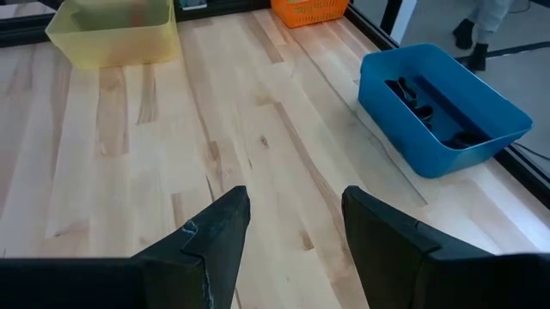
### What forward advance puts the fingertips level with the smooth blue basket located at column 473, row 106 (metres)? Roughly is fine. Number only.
0.28

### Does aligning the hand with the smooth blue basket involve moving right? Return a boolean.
True

